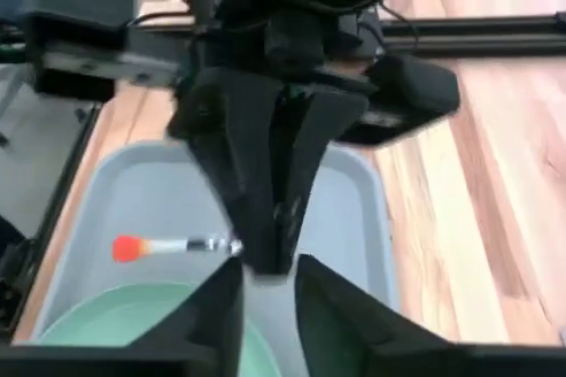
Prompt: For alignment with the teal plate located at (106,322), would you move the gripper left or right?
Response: left

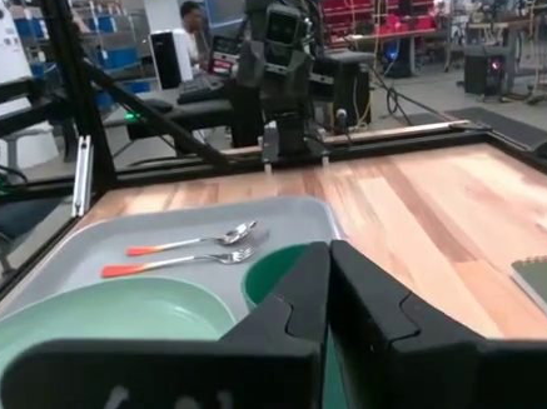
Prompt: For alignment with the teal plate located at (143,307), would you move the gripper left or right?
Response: left

